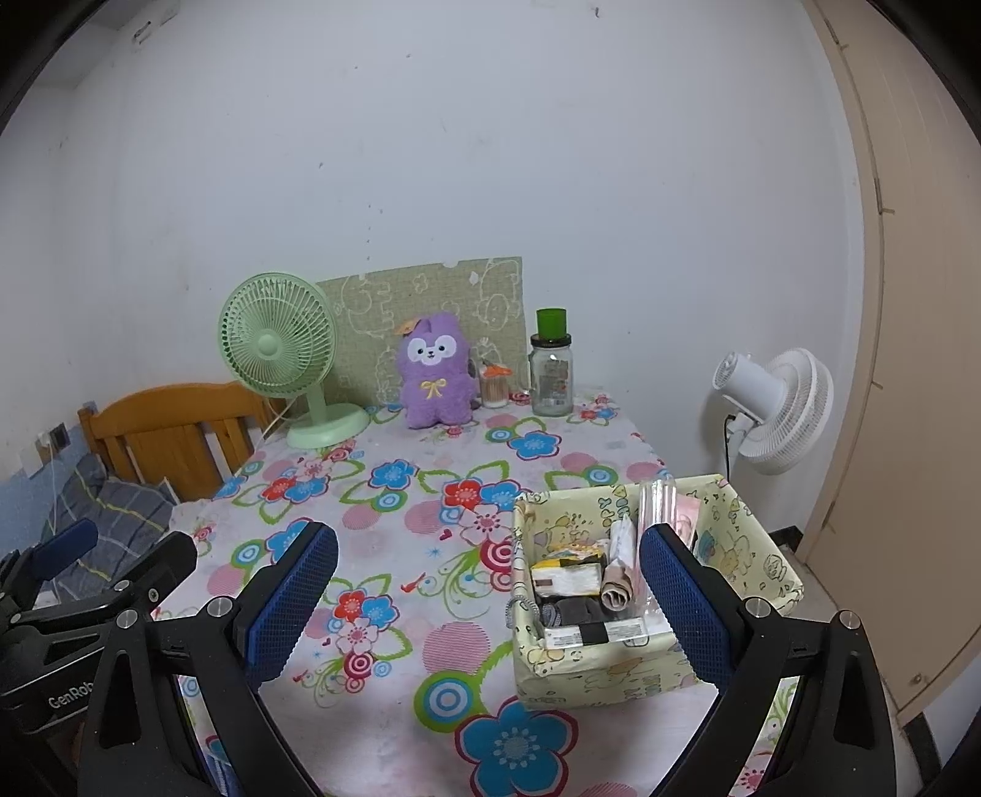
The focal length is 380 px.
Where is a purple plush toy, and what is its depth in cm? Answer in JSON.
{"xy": [434, 352], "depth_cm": 68.1}
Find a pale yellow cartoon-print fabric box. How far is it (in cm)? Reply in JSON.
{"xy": [607, 674], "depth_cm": 17.5}
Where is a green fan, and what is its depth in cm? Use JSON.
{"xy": [277, 341], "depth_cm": 51.9}
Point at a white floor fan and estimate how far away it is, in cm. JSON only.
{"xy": [785, 396], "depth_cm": 60.8}
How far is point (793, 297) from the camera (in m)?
0.717
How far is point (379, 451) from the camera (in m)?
0.616
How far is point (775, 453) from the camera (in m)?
0.591
